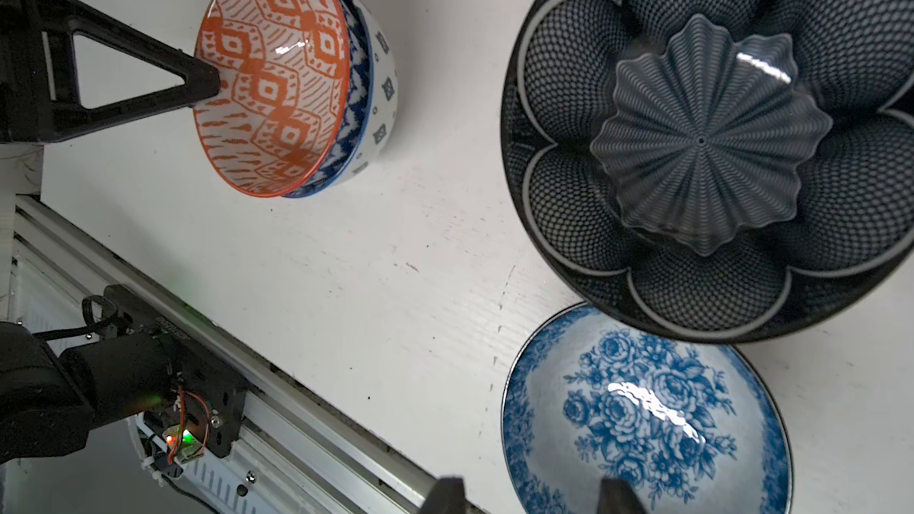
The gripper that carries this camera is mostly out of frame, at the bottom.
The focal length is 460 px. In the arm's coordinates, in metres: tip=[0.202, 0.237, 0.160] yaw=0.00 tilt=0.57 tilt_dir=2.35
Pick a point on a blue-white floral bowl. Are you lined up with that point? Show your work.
Blue-white floral bowl: pixel (643, 444)
Going straight down, the gripper lands at: (642, 336)
Offset right in the image: about 0.000 m
Offset up in the image: about -0.053 m
Image right, in the arm's axes = (cos(yaw), sin(yaw)) = (cos(0.00), sin(0.00)) = (1.000, 0.000)
Image up, in the arm's axes = (-sin(yaw), cos(yaw)) = (0.000, 1.000)
Move = offset right * image right + offset up * image up = 0.000 * (1.000, 0.000) + (-0.053) * (0.000, 1.000) = (0.000, -0.053) m
Target = tip + move = (0.202, 0.237) + (0.000, -0.053) = (0.202, 0.184) m
Length of the move = sqrt(0.000^2 + (-0.053)^2) = 0.053 m
Lined up (within 0.02 m)? 0.053 >= 0.02, so no
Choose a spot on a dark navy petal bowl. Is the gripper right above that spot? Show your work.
Dark navy petal bowl: pixel (735, 102)
Going straight down, the gripper lands at: (642, 336)
Offset right in the image: about 0.037 m
Offset up in the image: about 0.090 m
Image right, in the arm's axes = (cos(yaw), sin(yaw)) = (cos(0.00), sin(0.00)) = (1.000, 0.000)
Image up, in the arm's axes = (-sin(yaw), cos(yaw)) = (0.000, 1.000)
Move = offset right * image right + offset up * image up = 0.037 * (1.000, 0.000) + 0.090 * (0.000, 1.000) = (0.037, 0.090) m
Target = tip + move = (0.202, 0.237) + (0.037, 0.090) = (0.239, 0.327) m
Length of the move = sqrt(0.037^2 + 0.090^2) = 0.097 m
Lined up (within 0.02 m)? 0.097 >= 0.02, so no
